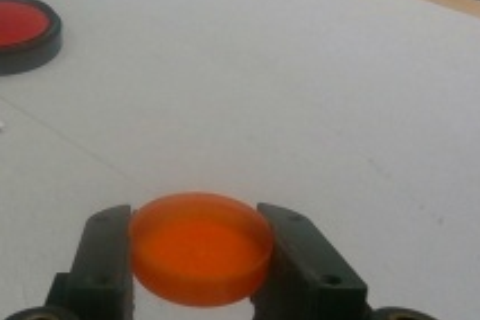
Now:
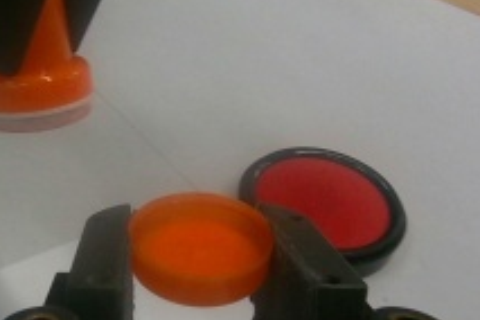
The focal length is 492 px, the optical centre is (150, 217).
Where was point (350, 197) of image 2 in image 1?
[20, 19]
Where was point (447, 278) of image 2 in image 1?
[93, 64]
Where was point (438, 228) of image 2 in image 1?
[96, 39]
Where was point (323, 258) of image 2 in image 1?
on the gripper
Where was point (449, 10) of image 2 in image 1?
out of view
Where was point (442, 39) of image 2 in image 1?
out of view
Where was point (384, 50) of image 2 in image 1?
out of view
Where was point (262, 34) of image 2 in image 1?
out of view
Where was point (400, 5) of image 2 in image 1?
out of view
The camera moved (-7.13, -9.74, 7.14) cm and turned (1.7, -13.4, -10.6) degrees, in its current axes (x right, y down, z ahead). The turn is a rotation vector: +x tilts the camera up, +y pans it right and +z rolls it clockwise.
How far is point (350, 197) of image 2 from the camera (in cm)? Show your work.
Same point in image 1: (20, 19)
Lens distortion: small
Without the rotation = (20, 19) rotated by (-1.7, 13.4, 10.6) degrees = (174, 31)
Shift in x = 174 - 350 = -176 px
Pixels from centre = 174 - 150 = 24 px
Depth = (focal length × move right - pixels from centre × move ahead) / shift = (492 × (-7.13) - 24 × 7.14) / (-176) = (-3507.96 - 171.36) / (-176) = -3679.32 / (-176) = 20.9 cm
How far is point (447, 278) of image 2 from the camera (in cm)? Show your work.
Same point in image 1: (93, 64)
Lens distortion: small
Without the rotation = (93, 64) rotated by (-1.7, 13.4, 10.6) degrees = (236, 82)
Shift in x = 236 - 447 = -211 px
Pixels from centre = 236 - 150 = 86 px
Depth = (focal length × move right - pixels from centre × move ahead) / shift = (492 × (-7.13) - 86 × 7.14) / (-211) = (-3507.96 - 614.04) / (-211) = -4122 / (-211) = 19.5 cm
